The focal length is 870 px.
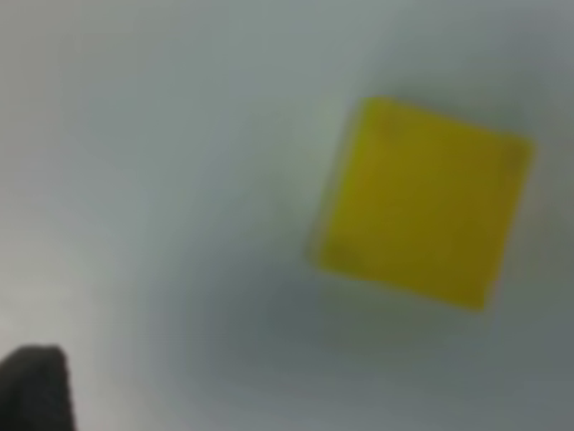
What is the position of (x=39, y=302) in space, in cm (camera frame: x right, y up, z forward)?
(-6.2, -2.2, 22.4)

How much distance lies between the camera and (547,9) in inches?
9.23

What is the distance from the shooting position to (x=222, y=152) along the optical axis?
22.8cm

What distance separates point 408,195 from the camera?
18.7cm

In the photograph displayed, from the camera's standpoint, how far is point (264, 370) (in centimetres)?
22.7

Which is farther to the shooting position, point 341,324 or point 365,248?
point 341,324

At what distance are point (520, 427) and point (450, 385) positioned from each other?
0.070 feet

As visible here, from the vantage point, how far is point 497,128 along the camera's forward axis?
23.3cm

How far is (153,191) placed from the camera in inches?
8.93

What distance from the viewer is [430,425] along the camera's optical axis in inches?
9.01

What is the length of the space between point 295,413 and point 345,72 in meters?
0.09

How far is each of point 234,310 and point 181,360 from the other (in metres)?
0.02

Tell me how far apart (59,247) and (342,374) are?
7.9 centimetres

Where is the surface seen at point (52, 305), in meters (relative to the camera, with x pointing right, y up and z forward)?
(-0.059, -0.022, 0.224)

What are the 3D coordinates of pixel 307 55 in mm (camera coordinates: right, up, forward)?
(5, 43, 230)

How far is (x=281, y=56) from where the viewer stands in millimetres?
230

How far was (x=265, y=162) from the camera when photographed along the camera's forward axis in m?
0.23

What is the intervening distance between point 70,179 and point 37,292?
29mm

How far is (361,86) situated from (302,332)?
6.7 centimetres

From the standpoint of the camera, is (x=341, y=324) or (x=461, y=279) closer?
(x=461, y=279)
